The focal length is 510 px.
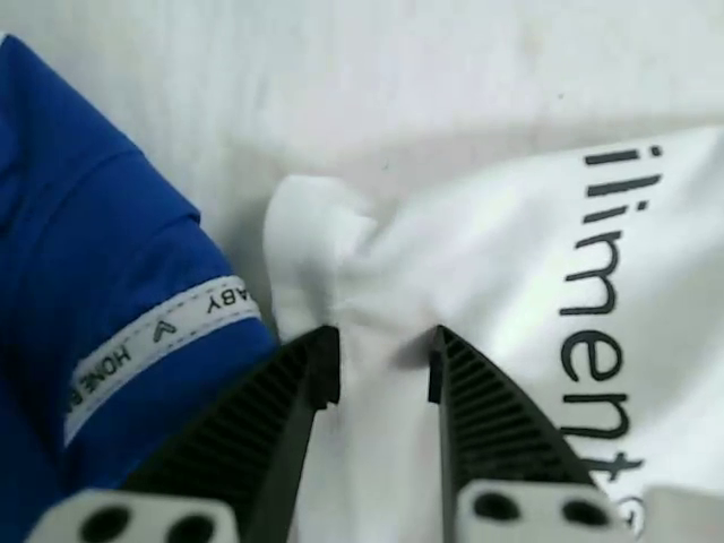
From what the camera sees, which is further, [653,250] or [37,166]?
[653,250]

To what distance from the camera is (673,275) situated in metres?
0.137

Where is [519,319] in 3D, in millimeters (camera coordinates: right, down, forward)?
(43, 12, 138)

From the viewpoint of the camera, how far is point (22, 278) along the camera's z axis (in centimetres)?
10.7

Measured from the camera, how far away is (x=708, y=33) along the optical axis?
0.394ft

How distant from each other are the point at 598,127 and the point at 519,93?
0.84 inches

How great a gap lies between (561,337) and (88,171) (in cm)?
12.3

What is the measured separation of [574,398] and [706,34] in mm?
97

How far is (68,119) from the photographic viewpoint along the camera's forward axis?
0.107 meters

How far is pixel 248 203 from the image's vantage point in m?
0.128

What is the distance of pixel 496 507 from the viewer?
7.7 cm

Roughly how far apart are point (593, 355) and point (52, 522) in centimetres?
12.9

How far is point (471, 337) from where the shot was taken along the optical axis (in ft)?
0.449

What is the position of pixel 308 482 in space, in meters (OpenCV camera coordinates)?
(-0.014, 0.057, 0.139)

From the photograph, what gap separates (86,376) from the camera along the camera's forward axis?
0.365ft

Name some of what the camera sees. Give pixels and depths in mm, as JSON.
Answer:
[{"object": "blue shirt", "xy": [80, 225], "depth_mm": 106}]

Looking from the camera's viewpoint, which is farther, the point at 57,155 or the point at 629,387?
the point at 629,387
